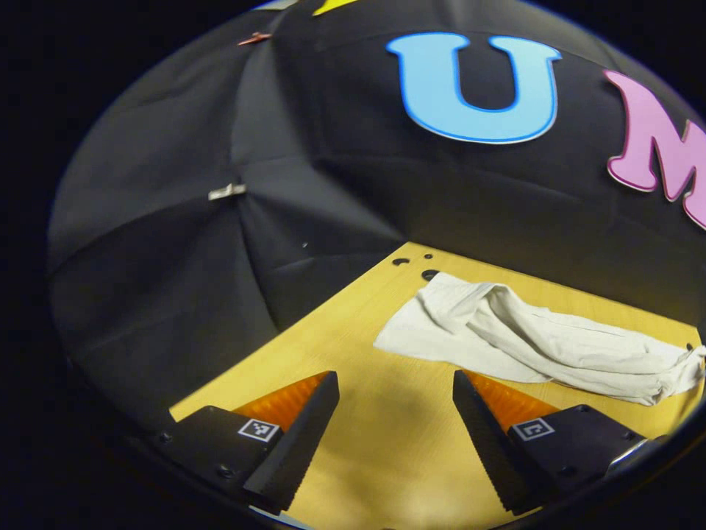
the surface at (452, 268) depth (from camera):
0.564 m
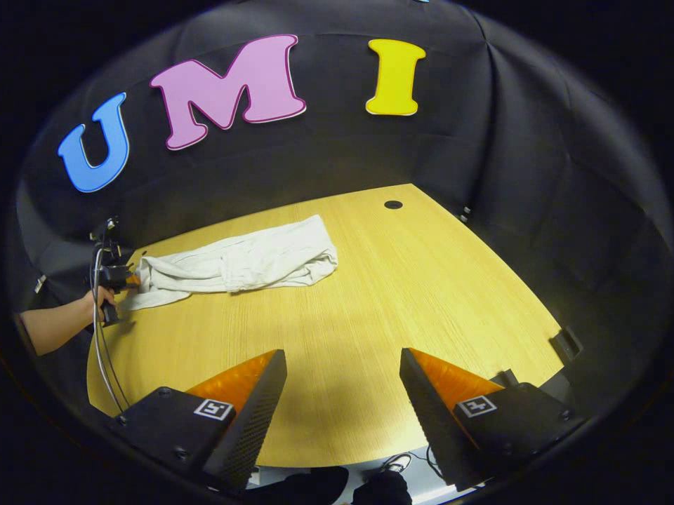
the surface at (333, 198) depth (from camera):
0.722 m
